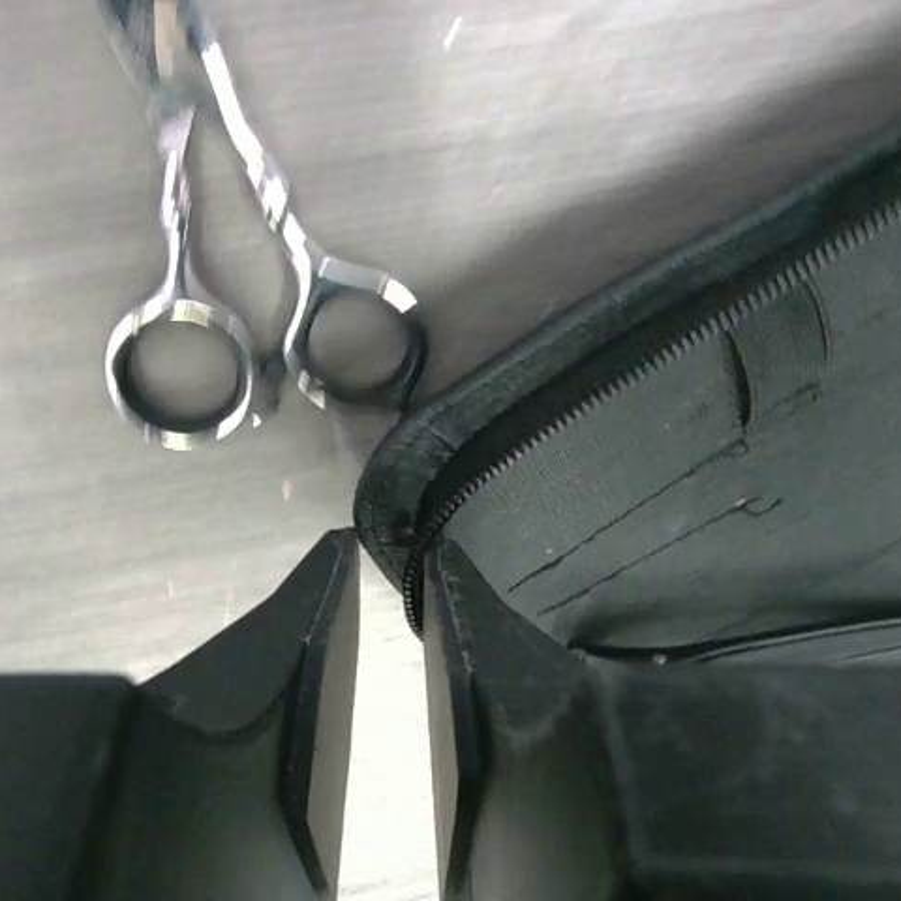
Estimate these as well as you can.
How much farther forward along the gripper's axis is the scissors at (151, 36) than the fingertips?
The scissors at (151, 36) is 3.9 cm ahead.
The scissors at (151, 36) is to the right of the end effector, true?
no
